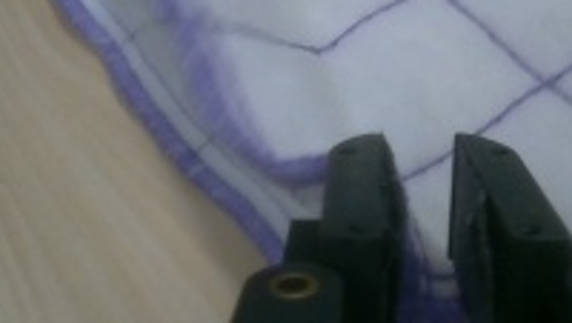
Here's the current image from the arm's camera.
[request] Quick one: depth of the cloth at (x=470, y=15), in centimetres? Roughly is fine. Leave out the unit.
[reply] 17
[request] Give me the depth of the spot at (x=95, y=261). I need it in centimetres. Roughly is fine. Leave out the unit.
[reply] 16
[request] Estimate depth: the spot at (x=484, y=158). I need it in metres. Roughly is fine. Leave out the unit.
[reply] 0.09
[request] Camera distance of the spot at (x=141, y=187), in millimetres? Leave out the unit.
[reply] 163
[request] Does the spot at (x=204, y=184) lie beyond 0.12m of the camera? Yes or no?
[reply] yes
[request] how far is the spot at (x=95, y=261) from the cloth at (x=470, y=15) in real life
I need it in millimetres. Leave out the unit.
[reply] 118
